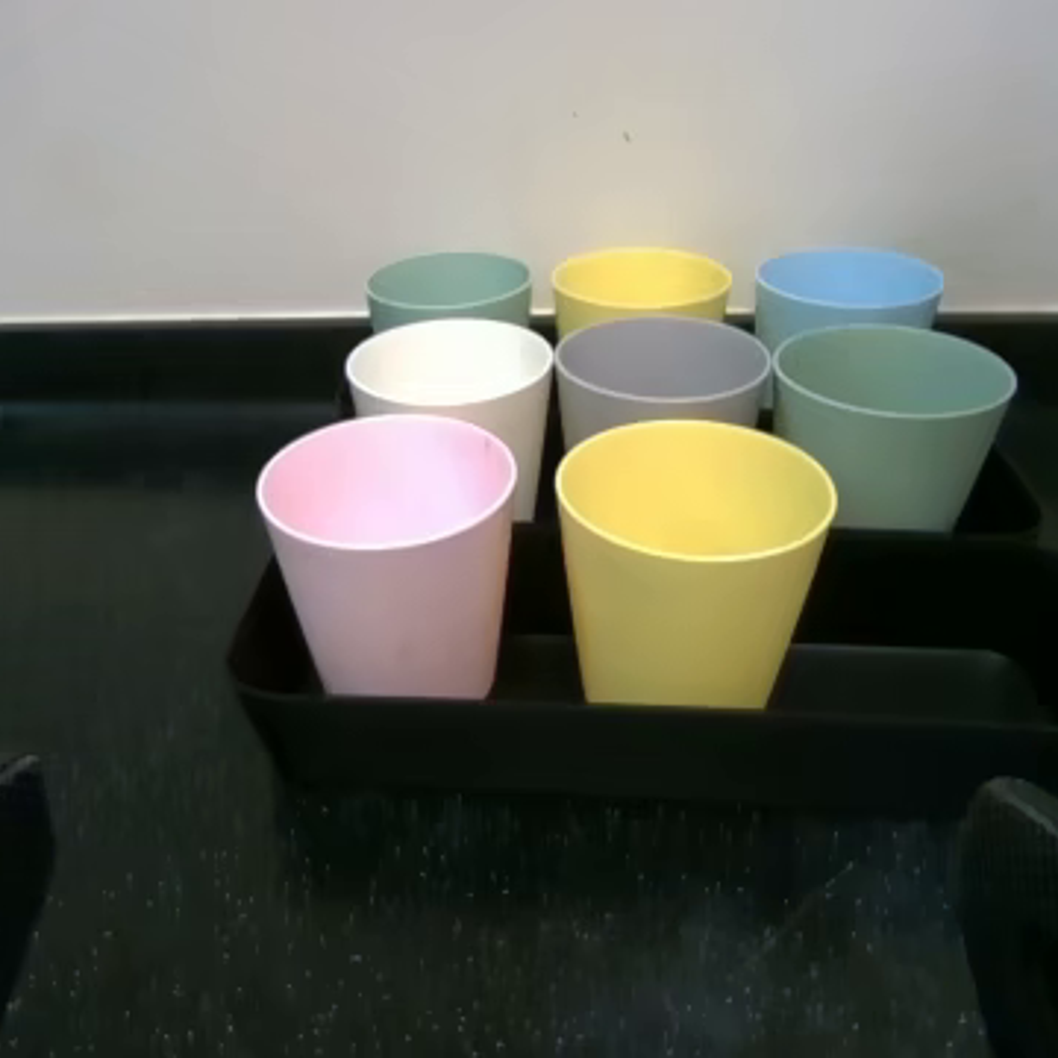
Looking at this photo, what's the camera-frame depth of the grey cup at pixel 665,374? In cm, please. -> 36.0 cm.
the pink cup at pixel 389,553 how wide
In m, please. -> 0.065 m.
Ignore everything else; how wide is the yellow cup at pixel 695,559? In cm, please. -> 6.3 cm.
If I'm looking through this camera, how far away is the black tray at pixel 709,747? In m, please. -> 0.258 m.
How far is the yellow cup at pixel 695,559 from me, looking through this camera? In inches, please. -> 8.9 in.
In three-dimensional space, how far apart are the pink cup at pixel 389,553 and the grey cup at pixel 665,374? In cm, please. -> 16.4 cm.
